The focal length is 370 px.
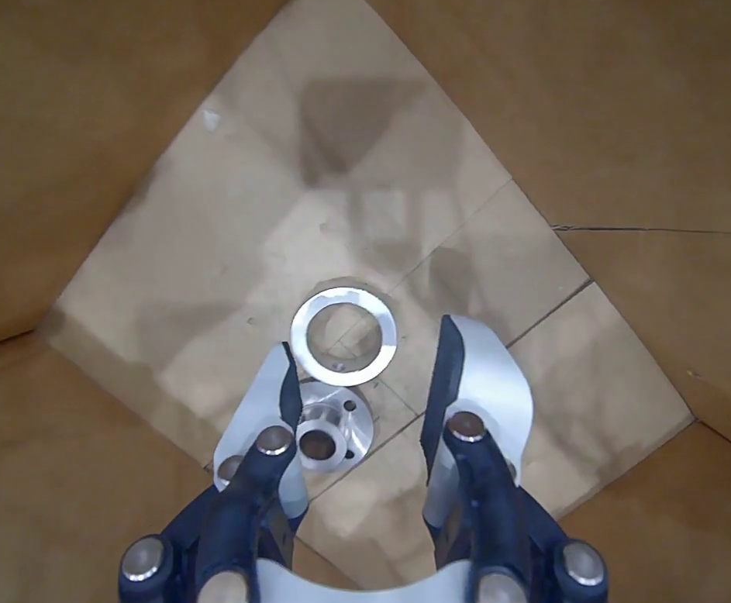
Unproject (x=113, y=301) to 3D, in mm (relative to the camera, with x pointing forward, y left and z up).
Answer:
(197, 130, -2)

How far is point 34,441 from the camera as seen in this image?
0.16 metres

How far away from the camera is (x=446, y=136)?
176mm

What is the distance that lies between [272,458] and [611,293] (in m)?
0.18

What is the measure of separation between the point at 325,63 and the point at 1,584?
0.23 m

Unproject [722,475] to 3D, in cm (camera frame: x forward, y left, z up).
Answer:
(16.9, -18.3, -8.9)

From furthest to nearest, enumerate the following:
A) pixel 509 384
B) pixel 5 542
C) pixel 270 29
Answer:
pixel 270 29 > pixel 5 542 > pixel 509 384

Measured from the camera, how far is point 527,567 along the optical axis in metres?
0.06

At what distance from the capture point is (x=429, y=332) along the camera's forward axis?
0.646 ft

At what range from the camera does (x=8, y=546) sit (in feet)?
0.42

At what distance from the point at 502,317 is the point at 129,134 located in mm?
186

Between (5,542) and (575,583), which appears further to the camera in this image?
(5,542)

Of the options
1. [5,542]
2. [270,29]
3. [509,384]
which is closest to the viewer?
[509,384]

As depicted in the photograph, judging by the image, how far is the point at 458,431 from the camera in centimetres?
8.0

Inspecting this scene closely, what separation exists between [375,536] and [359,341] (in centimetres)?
12.8

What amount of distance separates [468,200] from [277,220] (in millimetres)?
93

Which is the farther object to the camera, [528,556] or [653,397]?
[653,397]

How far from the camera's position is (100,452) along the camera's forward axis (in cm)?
18.1

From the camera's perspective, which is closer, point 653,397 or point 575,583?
point 575,583

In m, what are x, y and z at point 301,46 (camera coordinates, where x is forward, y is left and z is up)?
(0.171, 0.028, 0.110)

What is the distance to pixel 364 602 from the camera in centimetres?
6.0

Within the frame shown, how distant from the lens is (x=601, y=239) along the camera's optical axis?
14.6 cm

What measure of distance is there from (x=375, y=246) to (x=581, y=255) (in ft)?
0.33
